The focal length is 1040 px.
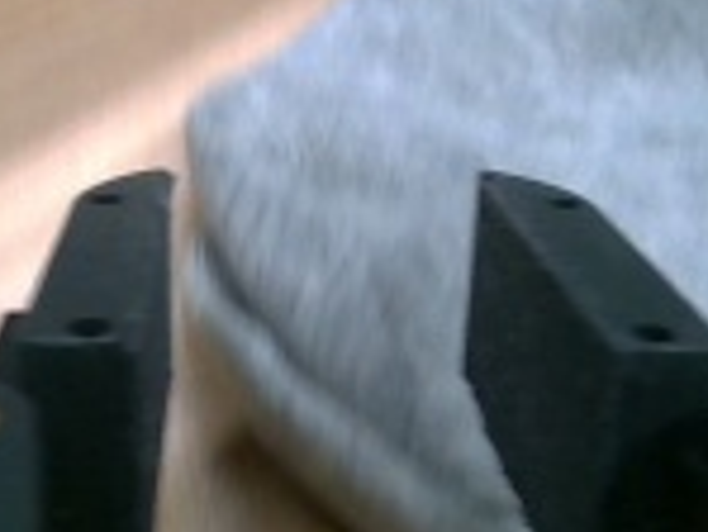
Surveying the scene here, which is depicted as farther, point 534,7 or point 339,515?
point 534,7

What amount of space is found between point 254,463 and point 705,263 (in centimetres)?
5.8

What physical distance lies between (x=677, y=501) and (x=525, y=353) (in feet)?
0.06

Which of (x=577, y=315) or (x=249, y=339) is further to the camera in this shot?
(x=249, y=339)

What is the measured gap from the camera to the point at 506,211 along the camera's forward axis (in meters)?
0.09

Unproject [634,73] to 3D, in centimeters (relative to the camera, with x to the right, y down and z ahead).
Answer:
(3.9, -2.7, 14.9)

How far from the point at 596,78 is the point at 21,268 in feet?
0.27

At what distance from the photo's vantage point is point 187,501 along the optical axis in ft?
0.39

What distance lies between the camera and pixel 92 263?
0.266ft

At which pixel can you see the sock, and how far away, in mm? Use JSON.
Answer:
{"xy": [686, 35], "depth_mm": 153}

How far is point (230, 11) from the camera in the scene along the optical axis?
159mm

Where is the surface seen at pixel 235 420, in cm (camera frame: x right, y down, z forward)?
(-1.3, 1.6, 10.9)

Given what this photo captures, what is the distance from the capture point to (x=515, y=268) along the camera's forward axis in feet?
0.29

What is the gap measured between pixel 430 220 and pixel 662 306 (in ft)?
0.14

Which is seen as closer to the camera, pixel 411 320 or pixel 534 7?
pixel 411 320

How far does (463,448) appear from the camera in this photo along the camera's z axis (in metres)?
0.10

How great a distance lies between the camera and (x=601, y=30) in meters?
0.15

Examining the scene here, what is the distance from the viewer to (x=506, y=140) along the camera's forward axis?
0.13 m
